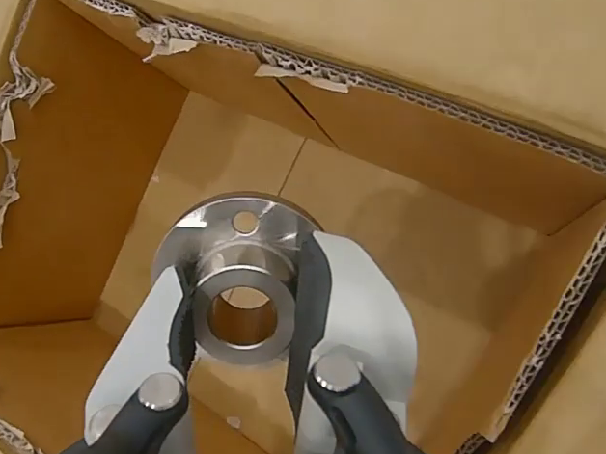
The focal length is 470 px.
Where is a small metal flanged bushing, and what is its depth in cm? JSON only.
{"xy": [236, 247], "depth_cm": 13.0}
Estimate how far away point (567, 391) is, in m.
0.139
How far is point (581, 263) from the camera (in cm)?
14.5
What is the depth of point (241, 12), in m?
0.180
